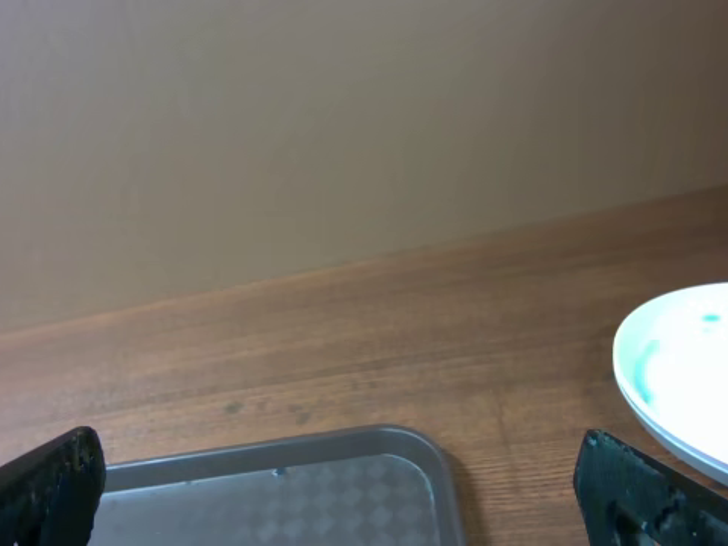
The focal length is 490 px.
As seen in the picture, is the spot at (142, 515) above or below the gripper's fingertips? Below
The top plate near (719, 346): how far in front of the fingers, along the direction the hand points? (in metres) 0.219m
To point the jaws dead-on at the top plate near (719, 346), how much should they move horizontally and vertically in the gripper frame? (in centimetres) Right: 26.5cm, down: 11.9cm
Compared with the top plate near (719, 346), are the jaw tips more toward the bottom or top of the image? Bottom
